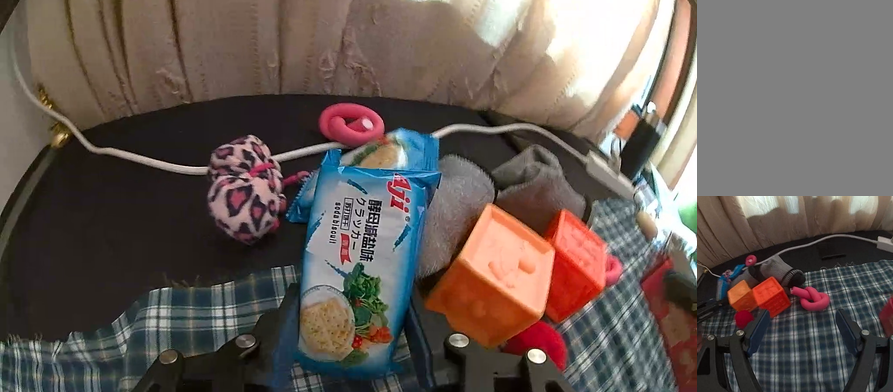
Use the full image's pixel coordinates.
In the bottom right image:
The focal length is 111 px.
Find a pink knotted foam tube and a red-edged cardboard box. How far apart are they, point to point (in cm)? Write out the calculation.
Pink knotted foam tube: pixel (813, 300), depth ≈ 20.0 cm
Red-edged cardboard box: pixel (892, 320), depth ≈ 11.5 cm
Gap in the image plane ≈ 11.6 cm
Depth gap = 20.0 − 11.5 = 8.5 cm
Total distance = √(gap in the image plane² + depth gap²) = √(11.6² + 8.5²) = 14.4 cm
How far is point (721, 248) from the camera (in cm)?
42.5
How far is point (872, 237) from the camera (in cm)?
34.3
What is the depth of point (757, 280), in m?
0.259
